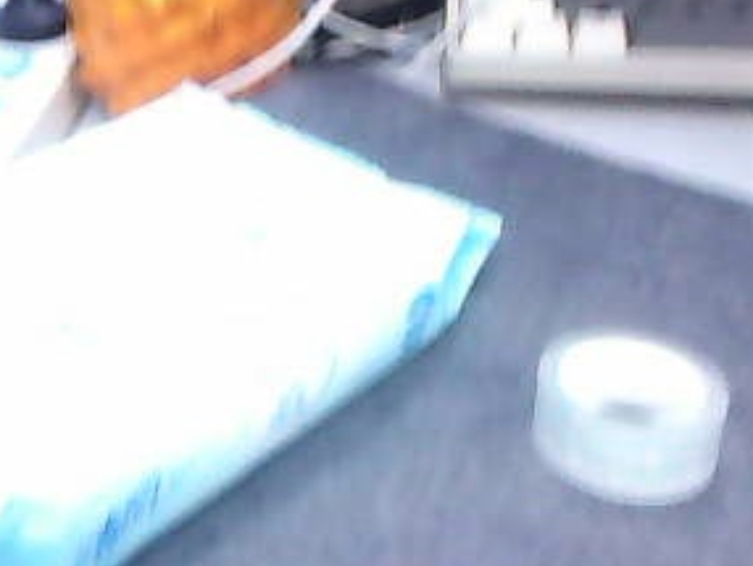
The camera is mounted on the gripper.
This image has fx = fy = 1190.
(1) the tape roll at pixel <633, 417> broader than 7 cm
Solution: nope
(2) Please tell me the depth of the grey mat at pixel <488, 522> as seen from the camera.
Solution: I'd estimate 28.3 cm.
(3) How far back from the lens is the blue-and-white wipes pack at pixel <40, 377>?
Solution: Somewhere near 26.9 cm.
